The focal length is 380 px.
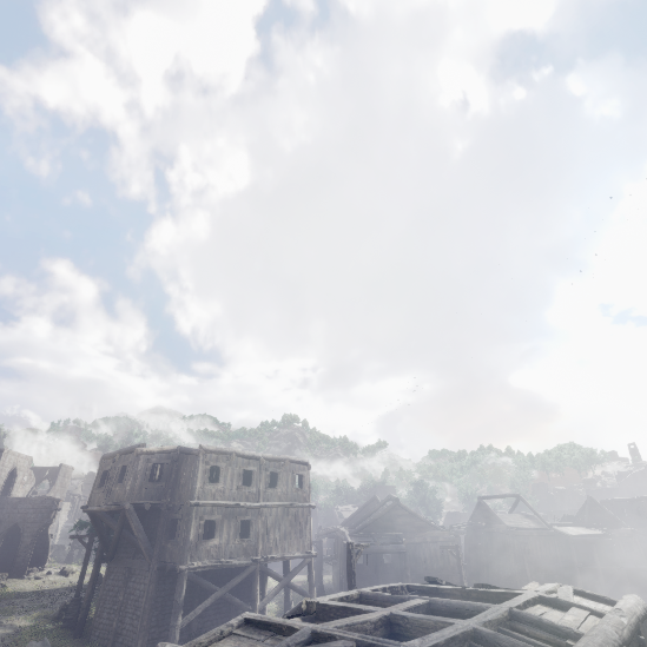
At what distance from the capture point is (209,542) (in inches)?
786

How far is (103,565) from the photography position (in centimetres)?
4832

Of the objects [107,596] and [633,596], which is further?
[107,596]

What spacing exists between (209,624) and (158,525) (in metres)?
6.10

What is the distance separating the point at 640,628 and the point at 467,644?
5.30m

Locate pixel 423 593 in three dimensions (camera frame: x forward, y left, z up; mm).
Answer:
(12939, -3482, -9424)

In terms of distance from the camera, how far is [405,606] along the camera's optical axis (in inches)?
385

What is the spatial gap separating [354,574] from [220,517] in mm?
8292

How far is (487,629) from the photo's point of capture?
7.70m

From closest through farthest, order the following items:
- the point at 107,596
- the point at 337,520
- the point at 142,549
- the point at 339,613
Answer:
the point at 339,613
the point at 142,549
the point at 107,596
the point at 337,520

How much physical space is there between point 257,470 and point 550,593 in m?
16.9

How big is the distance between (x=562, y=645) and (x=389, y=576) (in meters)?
26.6

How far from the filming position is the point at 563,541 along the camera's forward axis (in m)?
38.0

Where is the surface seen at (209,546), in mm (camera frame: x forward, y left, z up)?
(19893, 5912, -11756)

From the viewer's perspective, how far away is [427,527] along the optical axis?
1293 inches

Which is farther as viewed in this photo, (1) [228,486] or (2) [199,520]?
(1) [228,486]

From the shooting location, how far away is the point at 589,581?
36.6m

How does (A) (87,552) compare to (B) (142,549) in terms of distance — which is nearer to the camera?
(B) (142,549)

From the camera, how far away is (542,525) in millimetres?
39004

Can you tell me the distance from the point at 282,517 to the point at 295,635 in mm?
17822

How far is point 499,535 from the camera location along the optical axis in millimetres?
39228

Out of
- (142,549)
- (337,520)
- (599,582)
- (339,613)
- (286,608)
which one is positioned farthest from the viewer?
(337,520)

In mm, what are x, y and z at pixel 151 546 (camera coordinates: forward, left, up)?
(20554, 9166, -12083)
